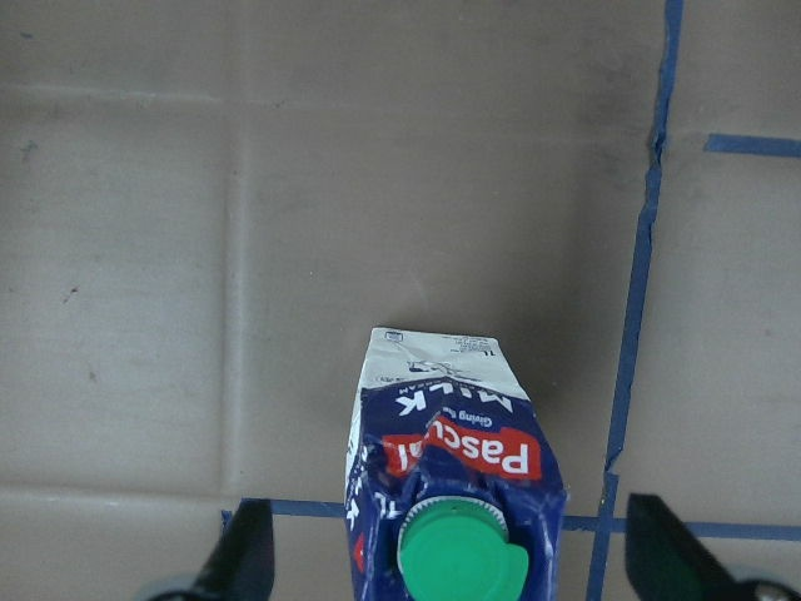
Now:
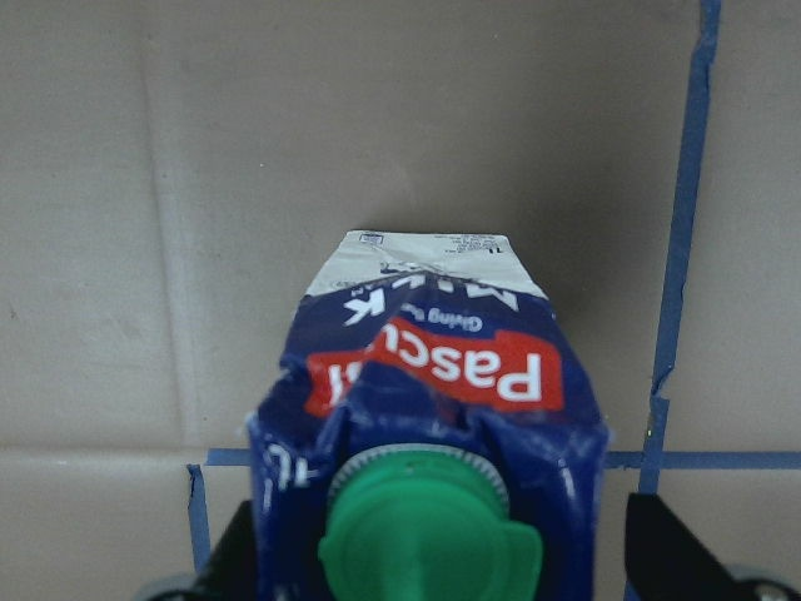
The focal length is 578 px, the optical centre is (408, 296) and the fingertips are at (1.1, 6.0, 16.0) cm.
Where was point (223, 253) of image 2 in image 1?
[272, 338]
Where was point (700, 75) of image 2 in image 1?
[644, 231]
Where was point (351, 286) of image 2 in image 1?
[395, 383]
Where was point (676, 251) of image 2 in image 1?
[626, 358]
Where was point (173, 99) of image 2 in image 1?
[247, 220]
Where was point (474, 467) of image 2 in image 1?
[489, 511]
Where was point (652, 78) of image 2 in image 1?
[610, 230]
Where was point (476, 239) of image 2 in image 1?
[473, 341]
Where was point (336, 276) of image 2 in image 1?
[378, 372]
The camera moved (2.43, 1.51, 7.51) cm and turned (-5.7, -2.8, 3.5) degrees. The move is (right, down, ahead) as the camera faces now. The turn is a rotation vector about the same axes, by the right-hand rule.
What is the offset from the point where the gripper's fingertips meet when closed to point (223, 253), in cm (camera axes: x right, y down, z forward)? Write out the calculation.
In image 1: (272, 338)
Lens distortion: small
Corrected for the turn = (272, 338) rotated by (5.7, 2.8, -3.5) degrees = (303, 288)
Disparity in x = 303 − 223 = 80 px
Pixels from centre = 303 − 408 = -105 px
Depth = (focal length × move right − pixels from centre × move ahead) ÷ disparity = (578 × 2.43 − (-105) × 7.51) ÷ 80 = (1404.54 − (-788.55)) ÷ 80 = 2193.09 ÷ 80 = 27.4 cm
Right of the camera = (x − centre x) × depth ÷ focal length = (223 − 408) × 27.4 ÷ 578 = -8.8 cm
Down from the camera = (y − centre y) × depth ÷ focal length = (253 − 296) × 27.4 ÷ 578 = -2.0 cm
From the fingertips = (right, down, depth) − fingertips = (-8.8, -2.0, 27.4) − (1.1, 6.0, 16.0) = (-9.9, -8.0, 11.4) cm
Would the fingertips close on that exact spot? no
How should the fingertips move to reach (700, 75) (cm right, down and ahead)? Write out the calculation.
In image 1: (644, 231)
Lens distortion: small
Corrected for the turn = (644, 231) rotated by (5.7, 2.8, -3.5) degrees = (676, 154)
Disparity in y = 154 − 75 = 79 px
Pixels from centre = 154 − 296 = -142 px
Depth = (focal length × move down − pixels from centre × move ahead) ÷ disparity = (578 × 1.51 − (-142) × 7.51) ÷ 79 = (872.78 − (-1066.42)) ÷ 79 = 1939.2 ÷ 79 = 24.5 cm
Right of the camera = (x − centre x) × depth ÷ focal length = (700 − 408) × 24.5 ÷ 578 = 12.4 cm
Down from the camera = (y − centre y) × depth ÷ focal length = (75 − 296) × 24.5 ÷ 578 = -9.4 cm
From the fingertips = (right, down, depth) − fingertips = (12.4, -9.4, 24.5) − (1.1, 6.0, 16.0) = (11.3, -15.4, 8.5) cm
Would the fingertips close on that exact spot? no
